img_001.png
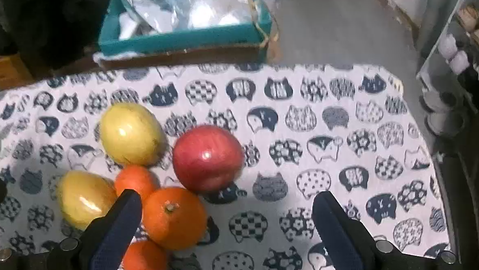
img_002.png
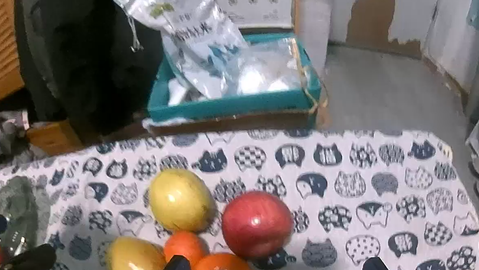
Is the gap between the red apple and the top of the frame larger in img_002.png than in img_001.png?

yes

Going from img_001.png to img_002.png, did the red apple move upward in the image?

no

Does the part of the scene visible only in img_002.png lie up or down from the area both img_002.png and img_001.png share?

up

